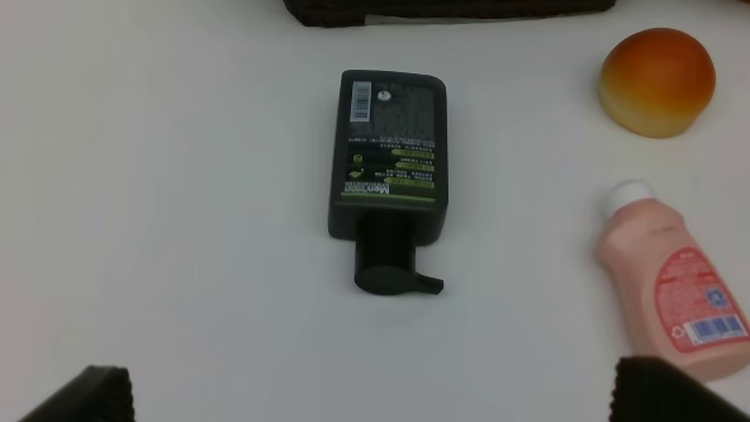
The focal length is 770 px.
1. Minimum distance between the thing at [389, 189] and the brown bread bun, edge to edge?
105 mm.
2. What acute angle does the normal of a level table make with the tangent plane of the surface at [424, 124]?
87 degrees.
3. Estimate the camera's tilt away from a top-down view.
34 degrees.
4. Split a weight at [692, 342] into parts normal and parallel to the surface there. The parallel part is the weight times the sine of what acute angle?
14 degrees.
